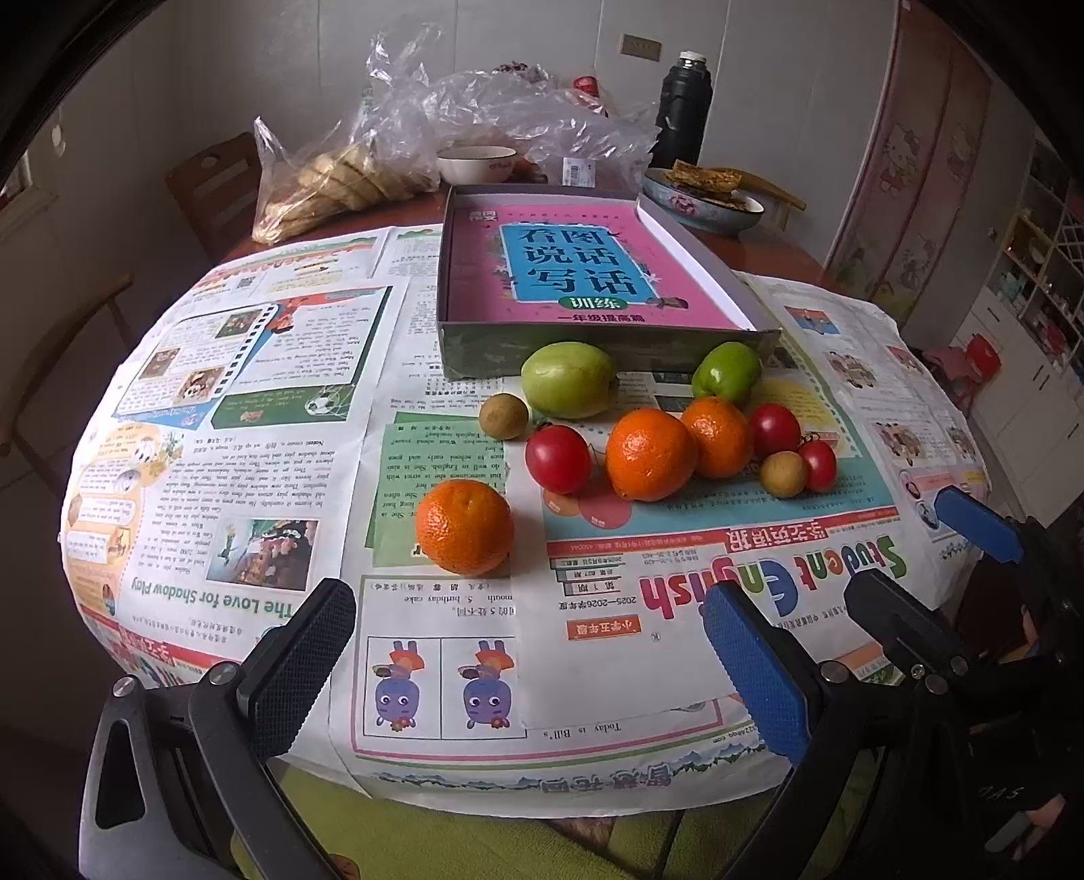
<question>Is the lone orange at x=465, y=526 narrow enough for gripper fingers that max out at 1.8 centimetres? True or false?</question>
<answer>false</answer>
<question>Does the red tomato at x=558, y=459 come in narrower than 5 centimetres? True or false?</question>
<answer>true</answer>
<question>the move from the red tomato at x=558, y=459 to the lone orange at x=465, y=526 in camera left/right, up/down, forward/back? [centimetres]</question>
<answer>left: 3.6 centimetres, down: 2.5 centimetres, back: 3.1 centimetres</answer>
<question>Using the white bowl at x=473, y=162 as the baseline, is the shallow grey box at x=473, y=353 closer to the camera or farther from it?</question>
<answer>closer</answer>
<question>Taking the shallow grey box at x=473, y=353 as the starting point, is the white bowl at x=473, y=162 up or down in the frame?</question>
<answer>up</answer>
